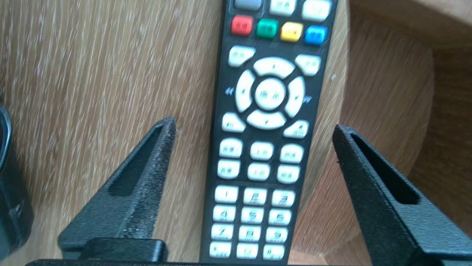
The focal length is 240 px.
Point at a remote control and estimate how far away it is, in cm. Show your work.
Pixel: (263, 154)
Endpoints: (212, 125), (311, 135)
Apparent size = √((311 − 212)² + (135 − 125)²) = 100 px
True size ≈ 5.0 cm
Depth = focal length × true size / apparent size = 240 × 5.0 / 100 = 12.0 cm
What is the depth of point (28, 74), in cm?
12.0
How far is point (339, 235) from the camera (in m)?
0.292
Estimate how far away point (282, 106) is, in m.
0.116
